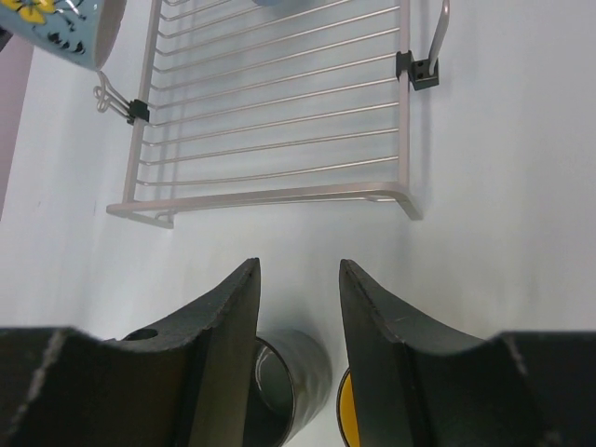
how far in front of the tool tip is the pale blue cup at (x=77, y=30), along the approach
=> 13.0cm
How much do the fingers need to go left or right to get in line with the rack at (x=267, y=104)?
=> left: 3.8cm
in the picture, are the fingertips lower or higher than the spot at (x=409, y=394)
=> higher
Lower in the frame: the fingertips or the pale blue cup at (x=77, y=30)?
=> the fingertips
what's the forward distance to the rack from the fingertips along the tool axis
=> 28.7cm
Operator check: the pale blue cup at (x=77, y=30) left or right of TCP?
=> left
